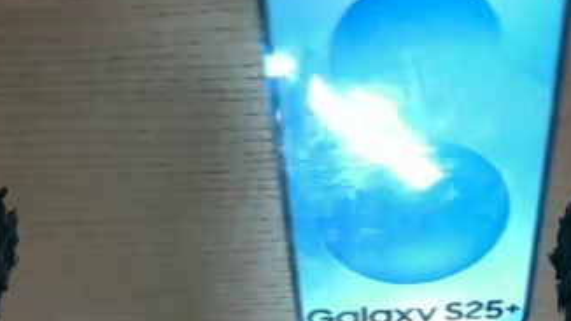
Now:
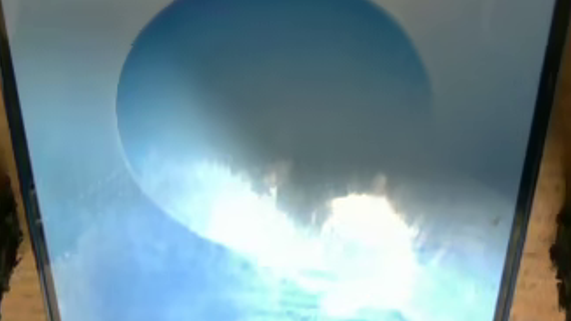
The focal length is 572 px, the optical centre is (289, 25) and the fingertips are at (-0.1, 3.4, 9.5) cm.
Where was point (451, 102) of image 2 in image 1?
[510, 26]
